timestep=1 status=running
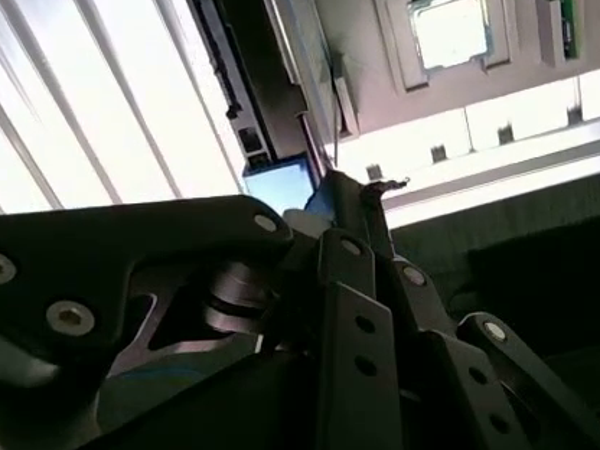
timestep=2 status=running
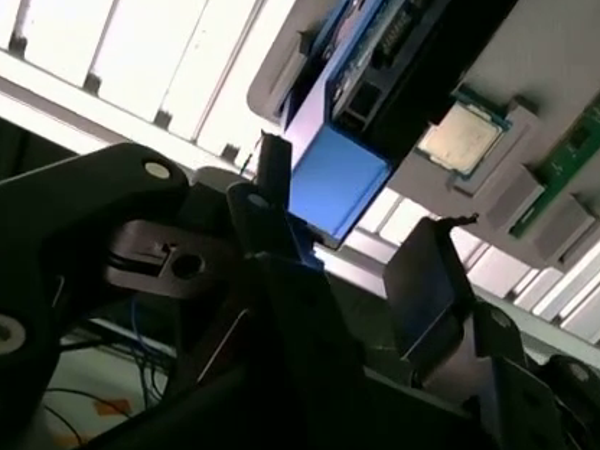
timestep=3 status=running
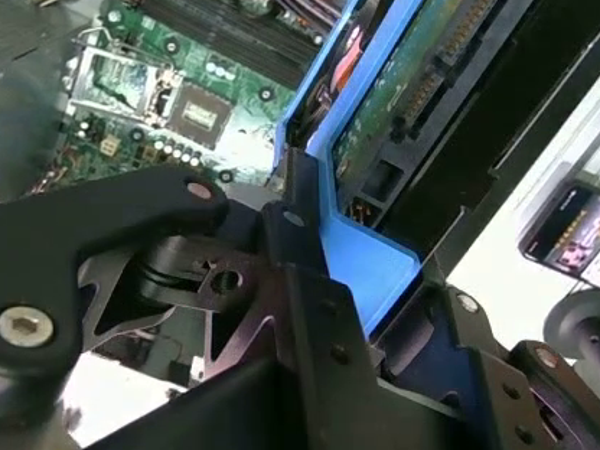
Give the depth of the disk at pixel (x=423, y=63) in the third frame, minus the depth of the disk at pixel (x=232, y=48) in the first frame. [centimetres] -3.3
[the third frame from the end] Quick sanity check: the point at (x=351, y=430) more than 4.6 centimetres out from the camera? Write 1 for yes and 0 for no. 1
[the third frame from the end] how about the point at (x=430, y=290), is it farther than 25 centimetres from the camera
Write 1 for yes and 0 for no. 0
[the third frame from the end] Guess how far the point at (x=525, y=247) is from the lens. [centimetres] 130.6
